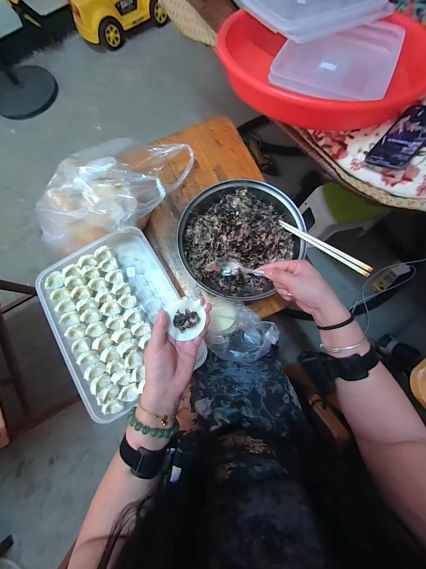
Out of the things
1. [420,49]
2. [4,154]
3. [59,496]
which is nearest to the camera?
[420,49]

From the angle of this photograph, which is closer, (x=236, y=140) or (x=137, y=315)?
(x=137, y=315)

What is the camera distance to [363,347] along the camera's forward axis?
1.012 feet

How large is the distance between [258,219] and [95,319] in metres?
0.414

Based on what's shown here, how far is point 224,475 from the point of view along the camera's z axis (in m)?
0.316

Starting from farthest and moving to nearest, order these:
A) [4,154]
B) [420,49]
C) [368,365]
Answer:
[4,154], [420,49], [368,365]

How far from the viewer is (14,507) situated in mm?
855

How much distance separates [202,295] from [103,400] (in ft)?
0.964

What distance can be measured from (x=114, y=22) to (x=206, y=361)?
1.990 m

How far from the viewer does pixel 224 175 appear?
56.3 centimetres

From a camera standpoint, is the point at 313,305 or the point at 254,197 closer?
the point at 313,305

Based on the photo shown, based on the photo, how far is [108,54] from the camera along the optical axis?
128.8cm

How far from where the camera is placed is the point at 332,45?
528 mm

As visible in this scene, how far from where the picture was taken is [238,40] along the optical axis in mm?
608

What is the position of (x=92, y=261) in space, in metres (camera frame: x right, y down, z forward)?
(-0.267, -0.051, 0.456)

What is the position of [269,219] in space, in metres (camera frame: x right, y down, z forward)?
(0.126, -0.144, 0.459)

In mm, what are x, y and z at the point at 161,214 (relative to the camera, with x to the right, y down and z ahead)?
(-137, -185, 547)

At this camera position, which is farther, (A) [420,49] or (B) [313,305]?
(A) [420,49]

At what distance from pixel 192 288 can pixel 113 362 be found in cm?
23.1

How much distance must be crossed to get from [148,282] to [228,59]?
552 mm

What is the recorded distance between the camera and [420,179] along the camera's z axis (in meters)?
0.417

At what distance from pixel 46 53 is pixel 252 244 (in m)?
1.913

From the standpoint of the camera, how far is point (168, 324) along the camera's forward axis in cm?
34.0
